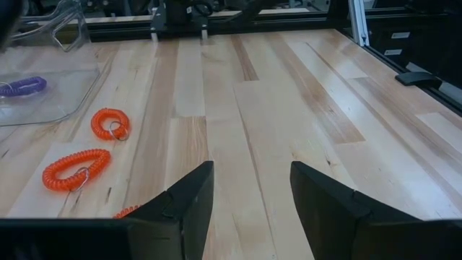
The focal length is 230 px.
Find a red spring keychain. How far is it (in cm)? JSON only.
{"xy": [119, 133], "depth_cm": 26.9}
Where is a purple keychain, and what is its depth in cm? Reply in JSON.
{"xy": [29, 86], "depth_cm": 34.3}
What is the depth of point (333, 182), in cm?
8.3
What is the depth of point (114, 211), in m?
0.200
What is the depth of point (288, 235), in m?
0.183
